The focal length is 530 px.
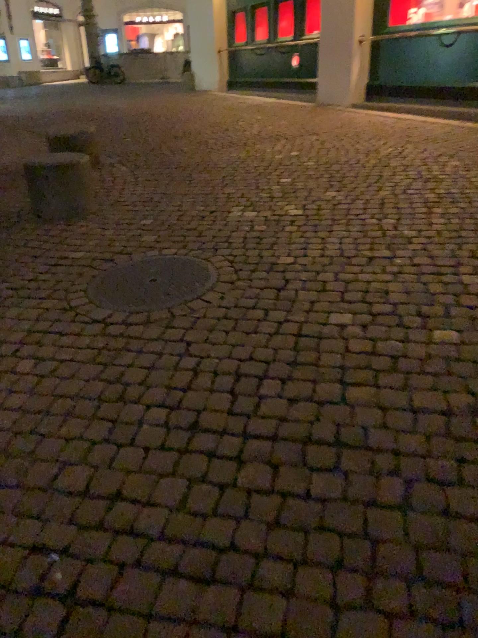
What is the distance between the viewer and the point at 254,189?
14.0ft

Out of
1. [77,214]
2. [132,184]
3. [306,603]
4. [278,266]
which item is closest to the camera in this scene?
[306,603]

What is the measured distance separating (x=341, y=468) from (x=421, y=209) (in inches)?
97.9

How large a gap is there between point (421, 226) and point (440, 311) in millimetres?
1128

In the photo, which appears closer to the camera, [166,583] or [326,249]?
[166,583]

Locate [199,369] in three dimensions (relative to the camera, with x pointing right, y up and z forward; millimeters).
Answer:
(-159, -233, 2160)

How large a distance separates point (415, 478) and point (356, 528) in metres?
0.26

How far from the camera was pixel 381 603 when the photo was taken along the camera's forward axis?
124 centimetres

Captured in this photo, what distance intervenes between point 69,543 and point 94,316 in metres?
1.33

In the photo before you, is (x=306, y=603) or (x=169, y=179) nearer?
(x=306, y=603)

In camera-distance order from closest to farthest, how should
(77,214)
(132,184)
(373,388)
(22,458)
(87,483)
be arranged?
(87,483)
(22,458)
(373,388)
(77,214)
(132,184)

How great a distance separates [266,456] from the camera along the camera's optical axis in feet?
5.54

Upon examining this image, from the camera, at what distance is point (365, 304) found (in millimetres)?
2482

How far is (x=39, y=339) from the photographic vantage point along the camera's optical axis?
8.14 feet

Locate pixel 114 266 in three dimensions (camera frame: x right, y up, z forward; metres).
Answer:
(-0.73, 0.27, 3.12)

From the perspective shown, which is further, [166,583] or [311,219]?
[311,219]

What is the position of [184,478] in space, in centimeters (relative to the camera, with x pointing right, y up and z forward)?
(-17, -52, 164)

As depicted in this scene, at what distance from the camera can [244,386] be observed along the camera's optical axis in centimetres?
203

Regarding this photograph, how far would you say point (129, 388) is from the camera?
2.08 meters

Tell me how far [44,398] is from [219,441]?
0.77 metres

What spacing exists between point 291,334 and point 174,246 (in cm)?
131

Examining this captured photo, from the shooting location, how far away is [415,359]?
6.78 feet

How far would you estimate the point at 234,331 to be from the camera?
238cm
